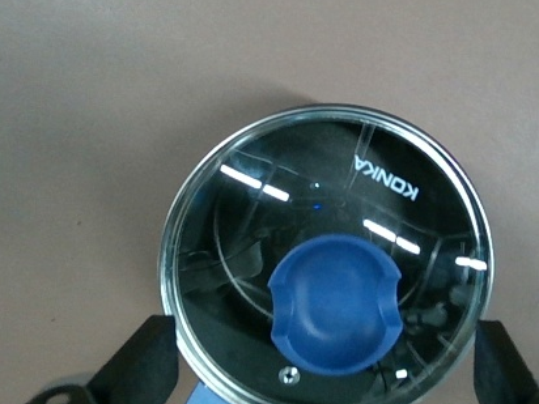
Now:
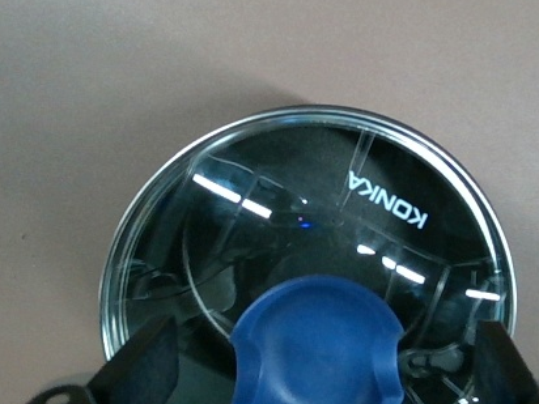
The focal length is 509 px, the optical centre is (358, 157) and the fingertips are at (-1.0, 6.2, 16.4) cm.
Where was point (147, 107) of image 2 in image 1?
[180, 110]
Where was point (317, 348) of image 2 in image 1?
[335, 291]
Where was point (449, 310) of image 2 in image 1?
[440, 276]
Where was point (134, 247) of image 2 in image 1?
[180, 231]
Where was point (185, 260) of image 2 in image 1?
[216, 239]
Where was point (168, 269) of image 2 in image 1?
[201, 248]
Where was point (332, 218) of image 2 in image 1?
[341, 200]
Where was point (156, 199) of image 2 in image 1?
[195, 191]
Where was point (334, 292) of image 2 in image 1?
[347, 247]
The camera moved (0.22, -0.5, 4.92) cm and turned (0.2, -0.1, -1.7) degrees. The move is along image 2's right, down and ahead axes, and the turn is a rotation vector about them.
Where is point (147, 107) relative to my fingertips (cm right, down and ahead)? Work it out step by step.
In image 1: (180, 110)
Lens distortion: small
With the camera's turn undone = (180, 110) rotated by (-0.2, 0.1, 1.7) degrees = (183, 107)
Parallax in x = 183 - 147 = 36 px
Pixels from centre = 183 - 358 = -175 px
Depth = (focal length * move right - pixels from centre * move ahead) / parallax = (509 * 0.22 - (-175) * 4.92) / 36 = (111.98 - (-861)) / 36 = 972.98 / 36 = 27.0 cm
Right of the camera = (x - centre x) * depth / focal length = (147 - 358) * 27.0 / 509 = -11.2 cm
Down from the camera = (y - centre y) * depth / focal length = (107 - 157) * 27.0 / 509 = -2.7 cm
From the fingertips = (right, down, depth) - fingertips = (-11.2, -2.7, 27.0) - (-1.0, 6.2, 16.4) = (-10.2, -8.9, 10.6) cm
Between the fingers? no
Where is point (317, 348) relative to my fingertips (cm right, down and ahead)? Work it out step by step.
In image 1: (335, 291)
Lens distortion: small
With the camera's turn undone = (335, 291) rotated by (-0.2, 0.1, 1.7) degrees = (332, 292)
Parallax in y = 292 - 348 = -56 px
Pixels from centre = 292 - 157 = 135 px
Depth = (focal length * move down - pixels from centre * move ahead) / parallax = (509 * (-0.5) - 135 * 4.92) / (-56) = (-254.5 - 664.2) / (-56) = -918.7 / (-56) = 16.4 cm
Right of the camera = (x - centre x) * depth / focal length = (317 - 358) * 16.4 / 509 = -1.3 cm
Down from the camera = (y - centre y) * depth / focal length = (348 - 157) * 16.4 / 509 = 6.2 cm
From the fingertips = (right, down, depth) - fingertips = (-1.3, 6.2, 16.4) - (-1.0, 6.2, 16.4) = (-0.3, 0.0, 0.0) cm
Between the fingers? yes
